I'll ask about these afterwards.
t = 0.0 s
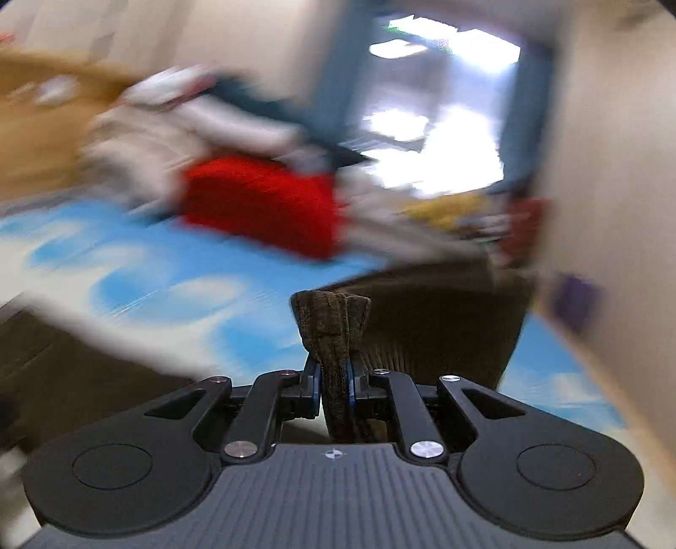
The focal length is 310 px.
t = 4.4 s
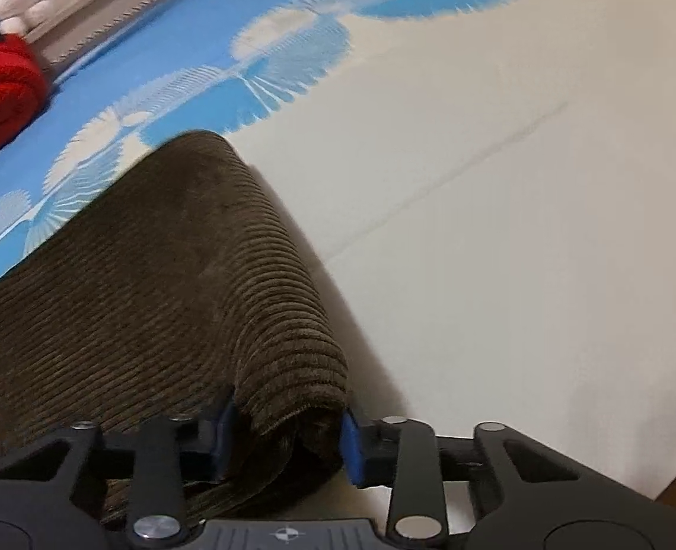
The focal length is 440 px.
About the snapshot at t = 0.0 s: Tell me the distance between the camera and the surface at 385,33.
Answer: Approximately 1772mm.
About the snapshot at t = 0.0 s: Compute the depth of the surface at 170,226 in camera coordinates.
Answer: Approximately 979mm.
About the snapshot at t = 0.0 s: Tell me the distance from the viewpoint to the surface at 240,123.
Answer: Approximately 1025mm.
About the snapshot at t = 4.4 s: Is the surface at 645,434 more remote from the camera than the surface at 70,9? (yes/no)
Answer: No.
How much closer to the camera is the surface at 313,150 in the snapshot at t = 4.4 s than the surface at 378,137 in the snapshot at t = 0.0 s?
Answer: 1801mm.
